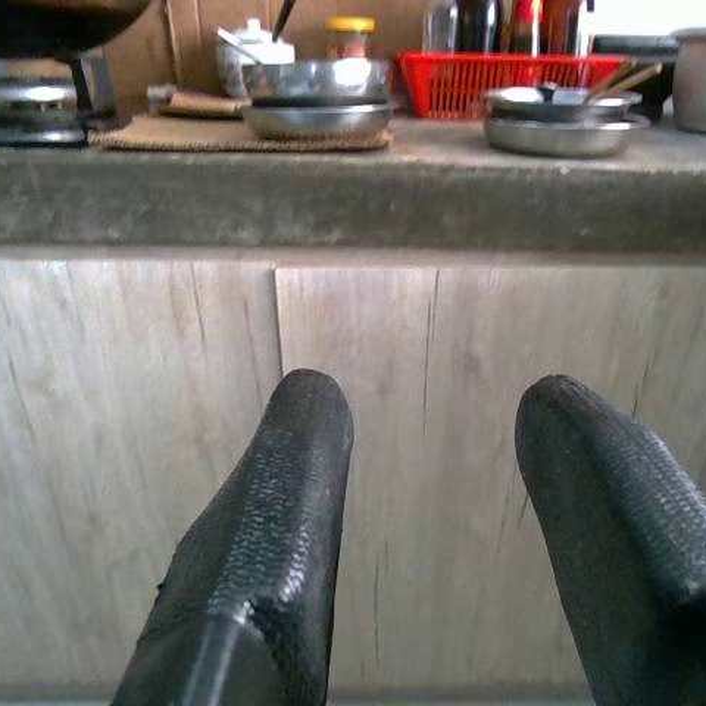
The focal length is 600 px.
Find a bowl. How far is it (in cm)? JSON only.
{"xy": [346, 81], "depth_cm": 54.7}
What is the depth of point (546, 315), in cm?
59.2
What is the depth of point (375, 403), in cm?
63.4
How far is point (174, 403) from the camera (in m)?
0.630
